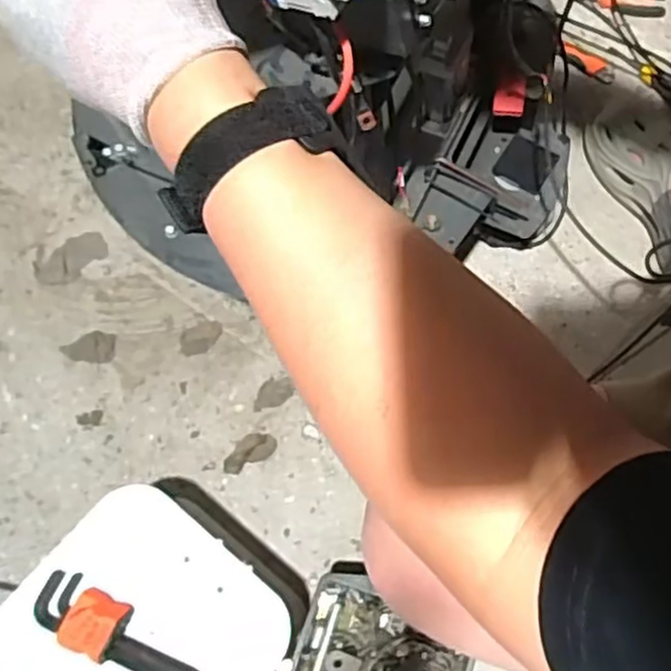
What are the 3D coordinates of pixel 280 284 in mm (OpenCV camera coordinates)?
(-19, -20, 276)

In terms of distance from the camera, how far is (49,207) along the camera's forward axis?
1.01m

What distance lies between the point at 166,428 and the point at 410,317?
685mm

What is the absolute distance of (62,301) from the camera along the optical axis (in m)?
0.96

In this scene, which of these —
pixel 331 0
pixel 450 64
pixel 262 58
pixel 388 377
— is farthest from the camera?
pixel 450 64

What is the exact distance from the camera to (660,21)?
3.228 feet

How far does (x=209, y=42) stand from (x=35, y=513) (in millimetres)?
721

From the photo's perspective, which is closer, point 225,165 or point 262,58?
point 225,165

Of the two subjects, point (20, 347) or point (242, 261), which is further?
point (20, 347)

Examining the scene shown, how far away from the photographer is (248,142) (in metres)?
0.29

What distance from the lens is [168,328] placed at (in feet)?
3.09

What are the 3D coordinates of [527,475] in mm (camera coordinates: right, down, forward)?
(67, 47, 234)

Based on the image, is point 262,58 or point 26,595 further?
point 26,595

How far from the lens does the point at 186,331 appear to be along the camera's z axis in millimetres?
935

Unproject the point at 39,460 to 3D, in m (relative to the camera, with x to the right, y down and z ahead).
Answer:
(-0.335, 0.142, 0.901)

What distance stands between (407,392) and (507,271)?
688 mm

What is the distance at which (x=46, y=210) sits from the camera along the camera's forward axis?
1004 millimetres

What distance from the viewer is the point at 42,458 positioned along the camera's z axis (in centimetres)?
90.2

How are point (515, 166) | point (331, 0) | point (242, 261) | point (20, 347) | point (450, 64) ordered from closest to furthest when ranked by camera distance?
point (242, 261) → point (331, 0) → point (450, 64) → point (515, 166) → point (20, 347)

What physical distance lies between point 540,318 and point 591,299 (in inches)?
2.92

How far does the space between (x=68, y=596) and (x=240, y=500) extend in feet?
0.64

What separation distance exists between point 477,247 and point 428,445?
70.8 cm

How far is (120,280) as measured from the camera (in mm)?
968
